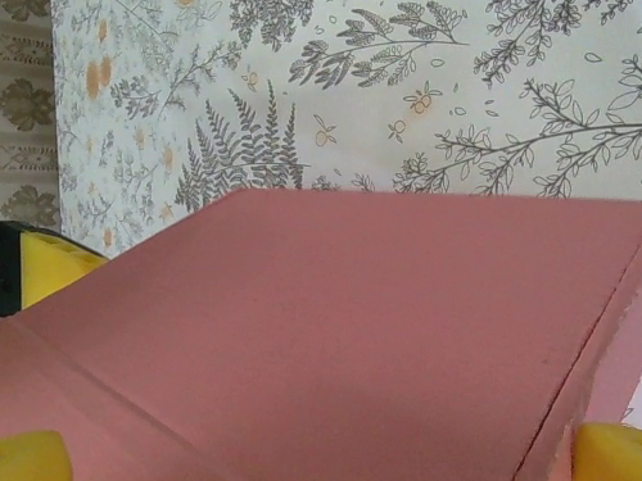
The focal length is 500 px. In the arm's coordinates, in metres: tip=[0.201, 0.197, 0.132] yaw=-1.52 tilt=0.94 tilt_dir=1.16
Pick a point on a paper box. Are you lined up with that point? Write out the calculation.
Paper box: pixel (310, 379)
Where the gripper would land if it went straight down: (318, 450)
Error right in the picture ~ -0.017 m
Error up in the picture ~ 0.008 m
Picture right, in the arm's axes = (cos(yaw), sin(yaw)) = (cos(-1.52), sin(-1.52)) = (0.051, -0.999)
Picture up, in the arm's axes = (-sin(yaw), cos(yaw)) = (0.999, 0.051)
Move = error right * picture right + error up * picture up = -0.017 * (0.051, -0.999) + 0.008 * (0.999, 0.051) = (0.007, 0.017) m
New position = tip + move = (0.201, 0.197) + (0.007, 0.017) = (0.208, 0.214) m
Length of the move = sqrt(0.007**2 + 0.017**2) = 0.018 m
Lined up (within 0.02 m)? 0.018 < 0.02, so yes
